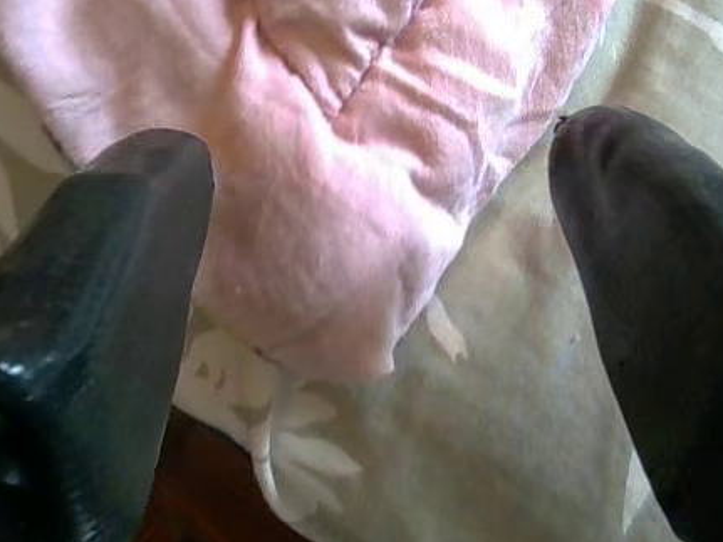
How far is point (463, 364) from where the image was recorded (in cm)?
14.5

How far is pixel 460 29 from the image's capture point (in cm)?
11.5

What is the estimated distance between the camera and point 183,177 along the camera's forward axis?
0.296ft

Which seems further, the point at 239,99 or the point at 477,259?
the point at 477,259

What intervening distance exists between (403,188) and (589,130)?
1.29 inches

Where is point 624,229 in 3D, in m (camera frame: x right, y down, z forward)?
(0.032, -0.005, 0.081)

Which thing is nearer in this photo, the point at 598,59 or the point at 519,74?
the point at 519,74

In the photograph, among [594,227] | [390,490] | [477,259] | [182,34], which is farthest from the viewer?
[390,490]

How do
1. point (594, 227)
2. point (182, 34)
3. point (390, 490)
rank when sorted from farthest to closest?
point (390, 490) > point (182, 34) > point (594, 227)

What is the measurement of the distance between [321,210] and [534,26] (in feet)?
0.171

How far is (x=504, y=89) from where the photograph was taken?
12.1 cm

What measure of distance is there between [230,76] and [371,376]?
0.061m

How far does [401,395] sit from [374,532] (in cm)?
4.3

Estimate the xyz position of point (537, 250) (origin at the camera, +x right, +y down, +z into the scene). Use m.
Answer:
(0.037, -0.004, 0.142)

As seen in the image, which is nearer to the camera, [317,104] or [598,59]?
[317,104]

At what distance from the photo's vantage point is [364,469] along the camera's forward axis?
0.163 metres

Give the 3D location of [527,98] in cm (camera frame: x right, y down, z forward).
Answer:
(3.1, -3.2, 12.4)

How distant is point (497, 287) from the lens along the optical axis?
0.142m

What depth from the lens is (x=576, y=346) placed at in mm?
144

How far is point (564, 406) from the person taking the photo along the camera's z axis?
0.146 metres

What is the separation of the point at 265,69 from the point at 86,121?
35 millimetres

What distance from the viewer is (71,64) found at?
12.0cm

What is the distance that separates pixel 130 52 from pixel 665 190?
9.3cm
